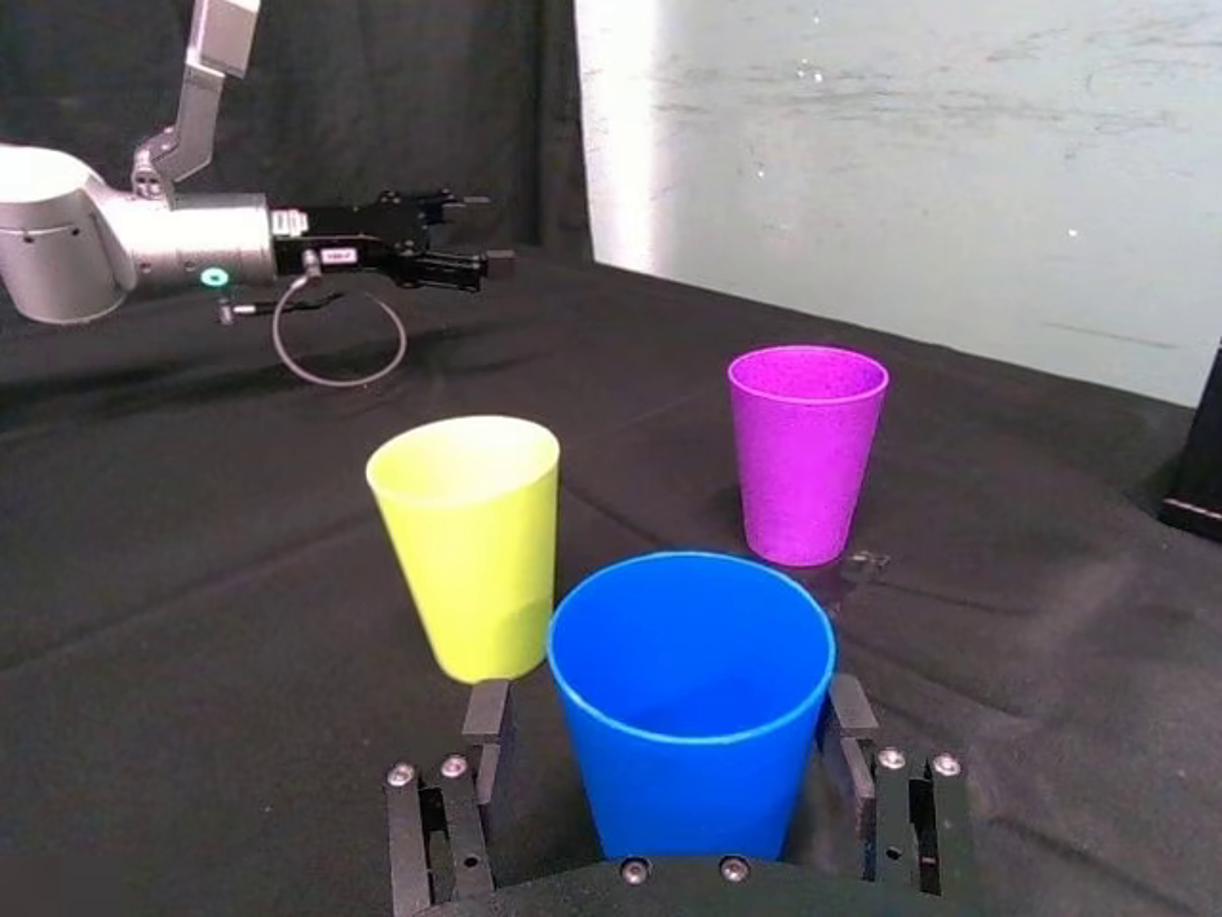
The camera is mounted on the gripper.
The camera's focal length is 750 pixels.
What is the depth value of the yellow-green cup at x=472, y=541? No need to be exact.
Roughly 23 cm.
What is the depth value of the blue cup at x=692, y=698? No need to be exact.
Roughly 22 cm.
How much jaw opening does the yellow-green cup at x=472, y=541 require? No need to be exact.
I'd say 5 cm.
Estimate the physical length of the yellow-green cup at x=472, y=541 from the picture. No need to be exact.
around 10 cm
